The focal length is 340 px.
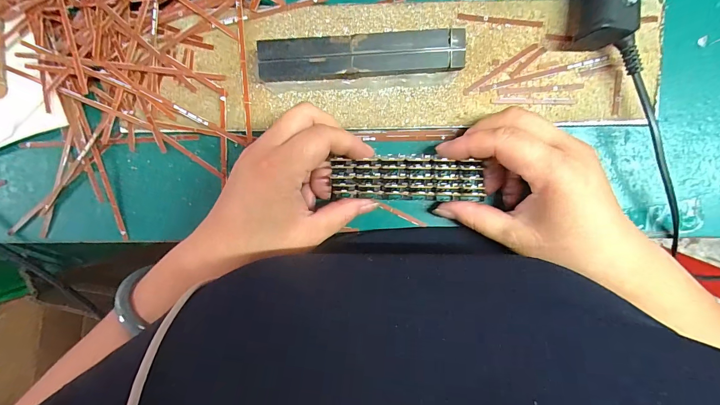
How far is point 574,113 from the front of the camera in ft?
0.800

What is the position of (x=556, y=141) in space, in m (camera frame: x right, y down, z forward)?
(0.117, -0.036, 0.202)

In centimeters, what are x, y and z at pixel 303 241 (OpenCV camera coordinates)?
(-3.6, 2.5, 22.1)

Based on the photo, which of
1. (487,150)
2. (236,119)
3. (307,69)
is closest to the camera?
(487,150)

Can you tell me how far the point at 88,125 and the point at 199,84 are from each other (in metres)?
0.100

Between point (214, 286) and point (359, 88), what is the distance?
0.540 ft

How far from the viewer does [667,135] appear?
0.251 m

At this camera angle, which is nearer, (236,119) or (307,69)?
(307,69)

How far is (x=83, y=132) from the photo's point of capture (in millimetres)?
268

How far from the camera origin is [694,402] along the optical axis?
0.136m

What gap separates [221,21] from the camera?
24.9 centimetres

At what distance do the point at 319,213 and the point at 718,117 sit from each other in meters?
0.297

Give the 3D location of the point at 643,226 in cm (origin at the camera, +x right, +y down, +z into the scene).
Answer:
(21.5, 1.8, 25.7)

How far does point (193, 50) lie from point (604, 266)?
31.3 cm

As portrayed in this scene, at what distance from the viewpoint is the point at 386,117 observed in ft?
0.824

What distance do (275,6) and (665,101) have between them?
296mm

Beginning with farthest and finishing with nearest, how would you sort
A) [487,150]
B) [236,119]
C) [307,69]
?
[236,119] > [307,69] > [487,150]

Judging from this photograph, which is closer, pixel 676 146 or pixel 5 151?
pixel 676 146

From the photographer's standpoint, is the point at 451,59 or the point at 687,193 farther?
the point at 687,193

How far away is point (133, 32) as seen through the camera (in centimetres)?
24.8

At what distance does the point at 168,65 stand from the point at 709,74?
1.294ft

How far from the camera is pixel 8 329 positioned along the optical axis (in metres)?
0.566

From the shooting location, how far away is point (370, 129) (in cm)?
25.3
